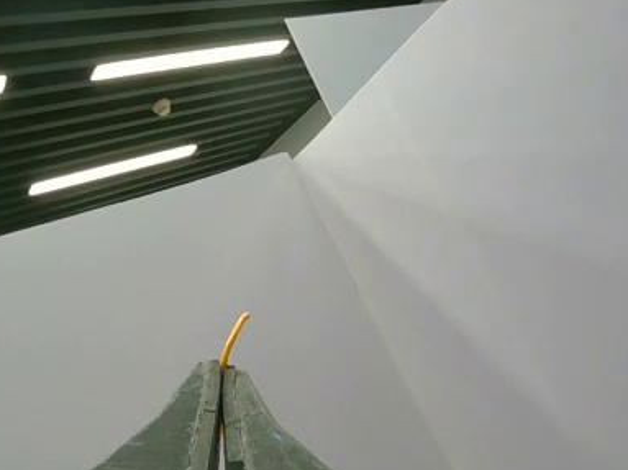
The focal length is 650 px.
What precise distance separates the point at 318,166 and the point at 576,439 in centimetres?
52.4

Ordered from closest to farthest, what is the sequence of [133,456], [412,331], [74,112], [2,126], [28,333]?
[133,456] → [28,333] → [412,331] → [2,126] → [74,112]

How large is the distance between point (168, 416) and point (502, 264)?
76.4 cm

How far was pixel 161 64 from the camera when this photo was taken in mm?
3224

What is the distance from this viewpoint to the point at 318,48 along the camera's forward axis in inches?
57.50

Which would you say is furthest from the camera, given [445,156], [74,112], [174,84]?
[174,84]

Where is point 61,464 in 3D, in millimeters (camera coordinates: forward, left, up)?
(681, 286, -260)

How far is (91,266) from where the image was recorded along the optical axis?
0.804 metres

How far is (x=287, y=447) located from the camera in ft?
0.302

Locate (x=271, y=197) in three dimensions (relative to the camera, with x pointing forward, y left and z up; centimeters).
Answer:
(101.9, 6.8, 5.8)

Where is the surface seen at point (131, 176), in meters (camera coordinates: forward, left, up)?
(4.205, 1.205, 0.393)

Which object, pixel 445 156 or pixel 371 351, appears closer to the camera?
pixel 445 156

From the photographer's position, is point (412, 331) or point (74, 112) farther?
point (74, 112)

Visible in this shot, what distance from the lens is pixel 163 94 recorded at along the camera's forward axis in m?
3.591

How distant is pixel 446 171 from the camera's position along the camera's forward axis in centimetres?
84.7

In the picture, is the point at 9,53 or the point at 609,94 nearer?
the point at 609,94

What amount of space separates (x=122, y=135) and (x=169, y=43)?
0.736m

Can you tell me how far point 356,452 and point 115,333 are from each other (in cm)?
38.4

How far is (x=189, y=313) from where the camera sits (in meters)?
0.855

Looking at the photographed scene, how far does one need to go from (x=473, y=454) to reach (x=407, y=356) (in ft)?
0.556

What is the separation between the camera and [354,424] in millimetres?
925

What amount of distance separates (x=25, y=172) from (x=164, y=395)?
120.79 inches

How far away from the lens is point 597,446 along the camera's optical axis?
0.796m
